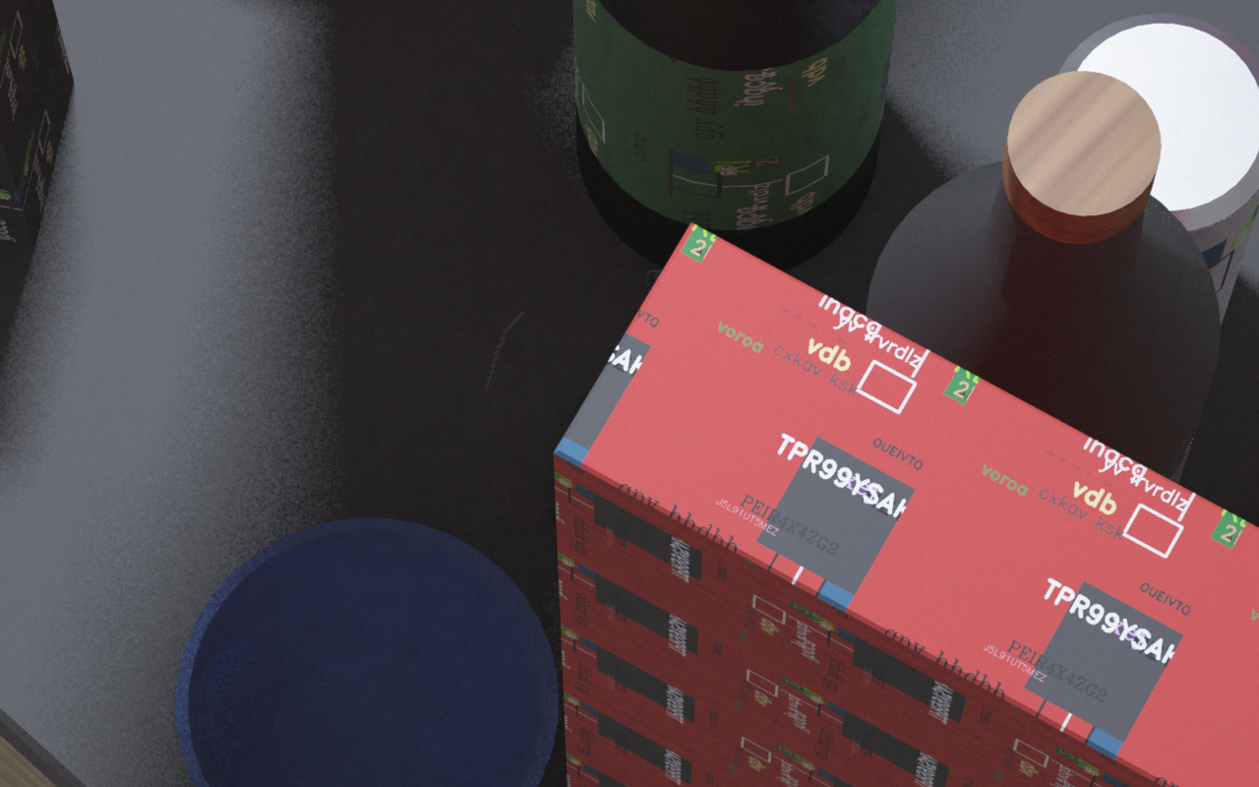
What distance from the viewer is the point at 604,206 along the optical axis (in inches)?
55.52

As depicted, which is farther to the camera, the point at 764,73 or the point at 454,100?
the point at 454,100

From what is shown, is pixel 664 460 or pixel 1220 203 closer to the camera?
pixel 664 460

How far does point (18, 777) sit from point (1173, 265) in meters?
1.047

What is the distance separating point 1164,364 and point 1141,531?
0.139 meters

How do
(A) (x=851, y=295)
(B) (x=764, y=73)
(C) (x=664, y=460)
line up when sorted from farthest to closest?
(A) (x=851, y=295), (B) (x=764, y=73), (C) (x=664, y=460)

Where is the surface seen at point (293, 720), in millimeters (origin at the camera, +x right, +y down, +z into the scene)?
(-81, 79, 1379)

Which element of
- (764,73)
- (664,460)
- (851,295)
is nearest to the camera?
(664,460)

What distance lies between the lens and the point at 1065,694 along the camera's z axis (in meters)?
1.049

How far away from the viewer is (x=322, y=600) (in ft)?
4.528

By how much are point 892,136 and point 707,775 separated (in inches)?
9.75

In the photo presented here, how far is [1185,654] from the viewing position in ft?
3.449

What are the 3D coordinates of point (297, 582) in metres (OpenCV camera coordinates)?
(-0.080, 0.046, 1.375)

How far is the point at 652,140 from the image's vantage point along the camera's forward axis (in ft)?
4.372

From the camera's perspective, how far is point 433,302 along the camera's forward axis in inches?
55.71

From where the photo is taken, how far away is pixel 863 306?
141.5 centimetres

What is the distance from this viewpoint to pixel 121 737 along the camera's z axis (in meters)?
1.382

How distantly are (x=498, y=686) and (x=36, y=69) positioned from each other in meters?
0.186

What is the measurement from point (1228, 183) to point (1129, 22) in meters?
0.045

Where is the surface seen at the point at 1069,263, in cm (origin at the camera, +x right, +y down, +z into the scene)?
(8.8, -2.6, 113.3)

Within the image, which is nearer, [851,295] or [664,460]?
[664,460]

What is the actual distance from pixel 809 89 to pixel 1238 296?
17.0 cm

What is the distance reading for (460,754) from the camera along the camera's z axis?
1377 millimetres
